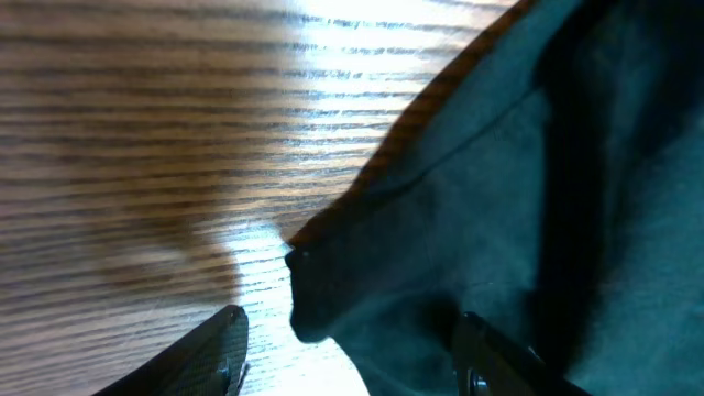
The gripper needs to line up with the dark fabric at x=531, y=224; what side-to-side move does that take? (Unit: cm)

right: 5.5 centimetres

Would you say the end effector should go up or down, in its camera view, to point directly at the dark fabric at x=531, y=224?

up

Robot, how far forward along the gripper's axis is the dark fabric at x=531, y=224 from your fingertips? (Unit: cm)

2.4 centimetres

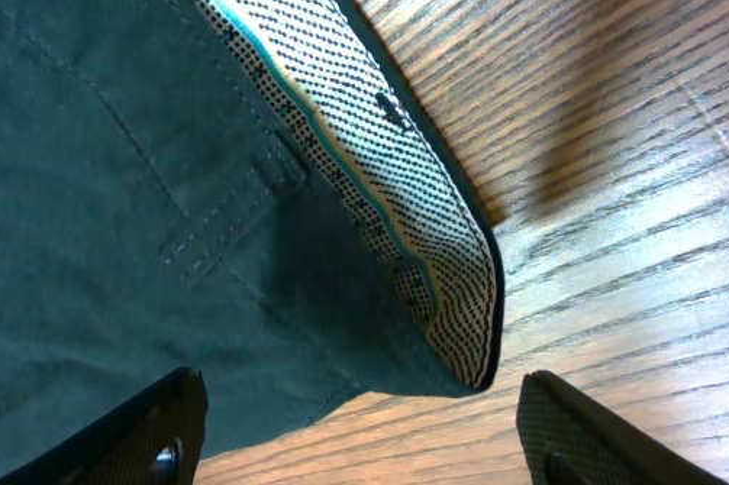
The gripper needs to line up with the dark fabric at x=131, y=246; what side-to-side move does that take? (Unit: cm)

left: 7.3 centimetres

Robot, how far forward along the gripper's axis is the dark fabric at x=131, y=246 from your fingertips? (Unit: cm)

5.9 centimetres

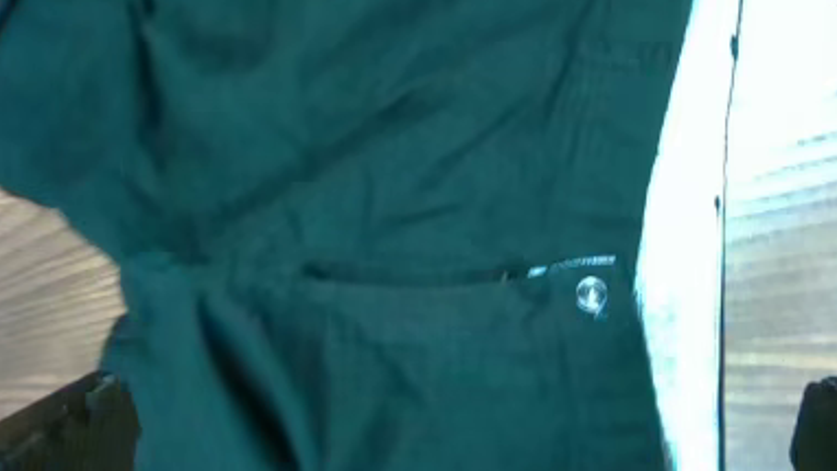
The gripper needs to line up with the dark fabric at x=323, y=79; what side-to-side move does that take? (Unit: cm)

left: 7.9 centimetres

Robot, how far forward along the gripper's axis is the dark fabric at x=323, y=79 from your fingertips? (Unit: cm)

29.8 centimetres

